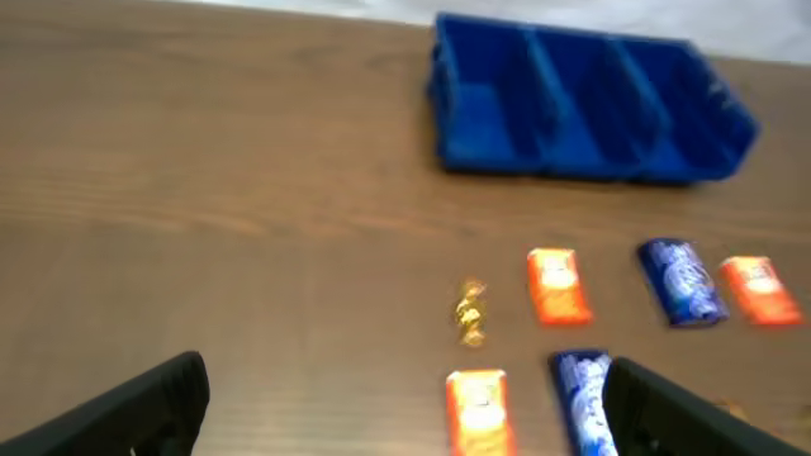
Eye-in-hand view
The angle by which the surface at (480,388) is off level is 2°.
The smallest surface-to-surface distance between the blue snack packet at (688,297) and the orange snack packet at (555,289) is 6.0cm.
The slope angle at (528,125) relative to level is 84°.
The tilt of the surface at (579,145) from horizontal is 3°.
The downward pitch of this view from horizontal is 53°.
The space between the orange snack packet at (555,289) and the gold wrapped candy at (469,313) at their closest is 3.9cm.
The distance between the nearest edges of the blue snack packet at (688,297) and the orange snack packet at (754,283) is 3.8cm.
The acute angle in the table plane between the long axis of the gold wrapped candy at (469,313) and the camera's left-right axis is 82°.
